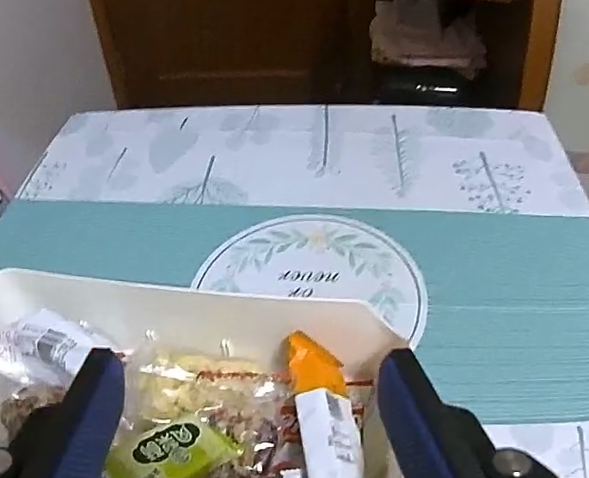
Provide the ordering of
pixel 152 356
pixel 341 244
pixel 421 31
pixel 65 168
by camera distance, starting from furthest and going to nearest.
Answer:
pixel 421 31, pixel 65 168, pixel 341 244, pixel 152 356

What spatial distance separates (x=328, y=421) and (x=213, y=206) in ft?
0.968

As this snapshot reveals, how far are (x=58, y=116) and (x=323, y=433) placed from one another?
146.2cm

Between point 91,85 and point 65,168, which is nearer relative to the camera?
point 65,168

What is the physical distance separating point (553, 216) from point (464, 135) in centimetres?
15.8

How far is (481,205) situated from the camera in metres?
0.508

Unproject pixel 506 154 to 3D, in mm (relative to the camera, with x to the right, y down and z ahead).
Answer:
(246, -95, 569)

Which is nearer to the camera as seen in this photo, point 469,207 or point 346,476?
point 346,476

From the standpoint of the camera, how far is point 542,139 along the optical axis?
0.586 meters

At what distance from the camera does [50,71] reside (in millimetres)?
1378

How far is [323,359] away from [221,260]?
0.586 feet

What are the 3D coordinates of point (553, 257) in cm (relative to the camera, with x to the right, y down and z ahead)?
(24.4, 1.9, 45.4)

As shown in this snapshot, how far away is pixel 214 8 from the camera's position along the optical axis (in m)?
1.557

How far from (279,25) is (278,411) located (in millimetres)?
1491

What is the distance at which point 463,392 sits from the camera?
0.366 m

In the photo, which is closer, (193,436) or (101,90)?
(193,436)

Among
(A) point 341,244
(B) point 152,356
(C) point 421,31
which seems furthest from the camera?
(C) point 421,31

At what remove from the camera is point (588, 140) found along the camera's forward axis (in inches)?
40.06

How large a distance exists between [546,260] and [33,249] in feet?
1.673

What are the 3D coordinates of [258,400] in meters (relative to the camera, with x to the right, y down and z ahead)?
(-0.022, 0.103, 0.324)

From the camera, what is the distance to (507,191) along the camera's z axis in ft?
1.717

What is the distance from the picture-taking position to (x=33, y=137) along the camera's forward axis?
1.349 meters

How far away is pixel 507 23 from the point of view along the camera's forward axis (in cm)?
98.0
